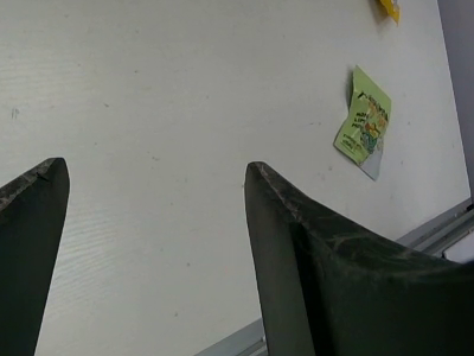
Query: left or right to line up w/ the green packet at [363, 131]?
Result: right
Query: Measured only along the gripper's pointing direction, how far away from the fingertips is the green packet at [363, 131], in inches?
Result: 9.2
